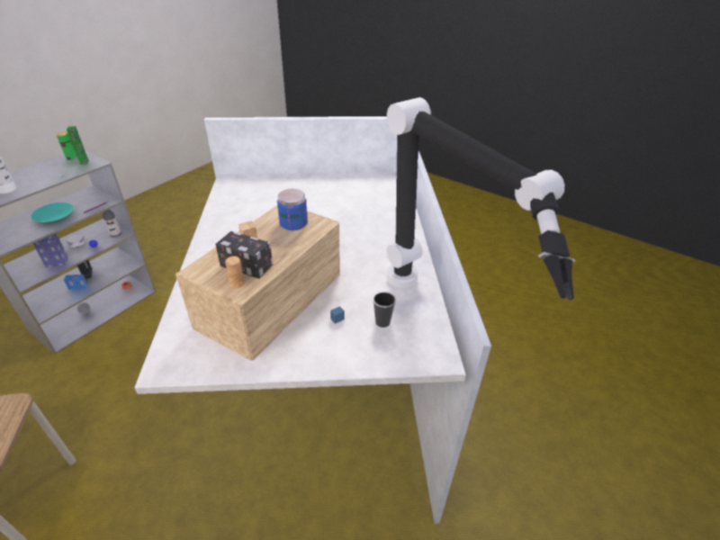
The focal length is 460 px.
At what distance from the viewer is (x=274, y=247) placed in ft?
4.346

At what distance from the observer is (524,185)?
3.683 ft

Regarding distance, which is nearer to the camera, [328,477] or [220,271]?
[220,271]

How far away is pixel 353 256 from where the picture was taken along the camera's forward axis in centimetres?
164.6

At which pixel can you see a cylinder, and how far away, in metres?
(235, 272), 1.148 metres

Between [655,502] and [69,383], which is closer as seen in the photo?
[655,502]

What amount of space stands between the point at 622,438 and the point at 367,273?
151.7 centimetres

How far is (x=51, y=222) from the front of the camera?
7.414ft

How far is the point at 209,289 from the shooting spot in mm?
1177

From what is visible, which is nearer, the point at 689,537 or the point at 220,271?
the point at 220,271

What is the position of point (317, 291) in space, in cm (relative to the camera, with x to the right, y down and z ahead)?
(-13.6, 6.7, 145.7)

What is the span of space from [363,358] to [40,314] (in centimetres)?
198.3

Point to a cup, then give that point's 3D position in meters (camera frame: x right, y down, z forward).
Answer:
(382,312), at (0.064, 0.124, 1.324)

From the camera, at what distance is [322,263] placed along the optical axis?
1.425 metres

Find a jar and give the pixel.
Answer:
(292, 209)

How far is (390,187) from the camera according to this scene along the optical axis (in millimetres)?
2042

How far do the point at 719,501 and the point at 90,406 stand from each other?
9.270 feet

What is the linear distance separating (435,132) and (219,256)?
2.149 ft

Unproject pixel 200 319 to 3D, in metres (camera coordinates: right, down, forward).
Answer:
(-0.451, 0.138, 1.291)

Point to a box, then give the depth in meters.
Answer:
[246, 252], 1.174 meters

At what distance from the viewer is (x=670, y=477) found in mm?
1977
